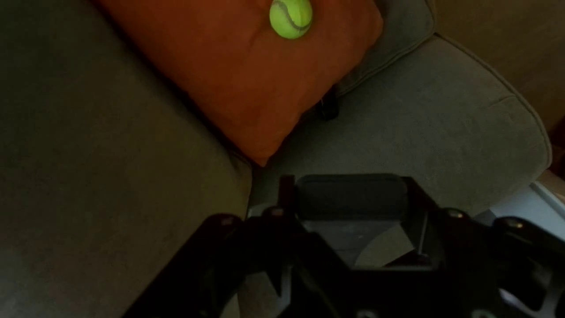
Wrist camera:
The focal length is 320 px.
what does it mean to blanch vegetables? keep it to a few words boil briefly, then chill in ice water
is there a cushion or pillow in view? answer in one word yes
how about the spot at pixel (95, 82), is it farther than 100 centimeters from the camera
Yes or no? no
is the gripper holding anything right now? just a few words nothing that i can see
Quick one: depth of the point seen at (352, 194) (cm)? about 14.5 centimeters
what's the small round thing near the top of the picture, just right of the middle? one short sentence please it's a yellow-green tennis ball.
